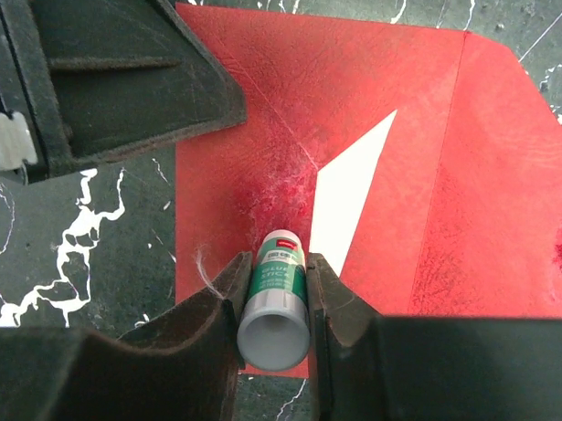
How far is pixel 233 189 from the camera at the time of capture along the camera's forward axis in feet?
0.555

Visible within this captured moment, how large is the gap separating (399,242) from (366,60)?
0.250ft

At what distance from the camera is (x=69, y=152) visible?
0.090 meters

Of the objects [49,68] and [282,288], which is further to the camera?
[282,288]

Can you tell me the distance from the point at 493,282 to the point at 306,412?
0.380 ft

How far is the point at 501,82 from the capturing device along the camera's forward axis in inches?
5.85

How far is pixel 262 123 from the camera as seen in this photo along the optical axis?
160 mm

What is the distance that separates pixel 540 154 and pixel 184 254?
157 mm

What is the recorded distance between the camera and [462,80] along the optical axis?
150 millimetres

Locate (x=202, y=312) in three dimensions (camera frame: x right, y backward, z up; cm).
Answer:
(-1.7, -8.9, -2.3)

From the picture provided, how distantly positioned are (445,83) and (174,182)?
4.63 inches

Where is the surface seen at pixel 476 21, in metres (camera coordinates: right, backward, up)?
(0.073, -0.144, 0.070)

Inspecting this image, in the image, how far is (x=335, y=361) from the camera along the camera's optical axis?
0.201 ft

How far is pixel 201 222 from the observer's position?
17.6cm

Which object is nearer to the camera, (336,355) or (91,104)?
(336,355)

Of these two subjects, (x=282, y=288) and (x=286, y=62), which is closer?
(x=282, y=288)

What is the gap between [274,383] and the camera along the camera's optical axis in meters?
0.203

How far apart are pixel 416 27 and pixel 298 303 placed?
0.363 feet

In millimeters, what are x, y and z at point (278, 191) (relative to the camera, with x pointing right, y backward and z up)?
(-1, -167, 8)

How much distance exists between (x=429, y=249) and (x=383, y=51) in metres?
0.085

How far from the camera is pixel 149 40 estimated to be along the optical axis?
0.116 metres

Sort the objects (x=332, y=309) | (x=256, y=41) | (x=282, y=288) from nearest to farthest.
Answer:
(x=332, y=309)
(x=282, y=288)
(x=256, y=41)

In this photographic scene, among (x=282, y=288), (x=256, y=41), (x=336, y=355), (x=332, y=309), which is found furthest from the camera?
(x=256, y=41)
